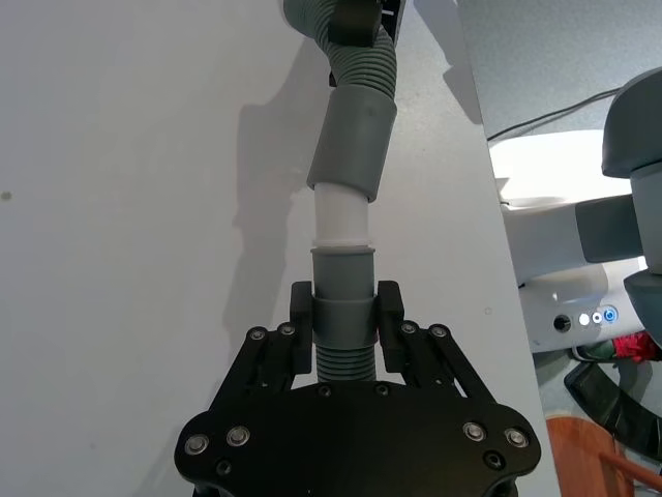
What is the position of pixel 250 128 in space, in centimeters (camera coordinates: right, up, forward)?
(-5.0, 7.6, 25.8)

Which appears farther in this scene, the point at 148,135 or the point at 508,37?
the point at 508,37

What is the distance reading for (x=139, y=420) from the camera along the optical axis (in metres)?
0.232

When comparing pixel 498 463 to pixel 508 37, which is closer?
pixel 498 463

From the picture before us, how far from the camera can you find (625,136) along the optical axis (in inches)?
16.20

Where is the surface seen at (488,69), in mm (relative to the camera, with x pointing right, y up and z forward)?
(431, 488, 1099)

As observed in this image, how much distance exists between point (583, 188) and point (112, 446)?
88.5 cm

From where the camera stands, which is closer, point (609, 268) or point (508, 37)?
point (609, 268)

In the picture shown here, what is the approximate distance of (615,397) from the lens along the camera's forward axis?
1.014 m

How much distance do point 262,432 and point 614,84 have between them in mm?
1469

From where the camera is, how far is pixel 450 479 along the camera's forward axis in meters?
0.095

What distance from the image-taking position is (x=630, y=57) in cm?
120.0

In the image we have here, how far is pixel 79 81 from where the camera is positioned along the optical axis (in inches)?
9.39

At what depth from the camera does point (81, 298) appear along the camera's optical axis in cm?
23.2

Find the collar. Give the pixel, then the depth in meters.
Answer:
(343,295), 0.164 meters

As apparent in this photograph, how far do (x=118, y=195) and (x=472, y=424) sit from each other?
0.733 ft

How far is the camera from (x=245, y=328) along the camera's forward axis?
0.249 meters

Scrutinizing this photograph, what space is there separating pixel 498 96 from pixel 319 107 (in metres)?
1.001
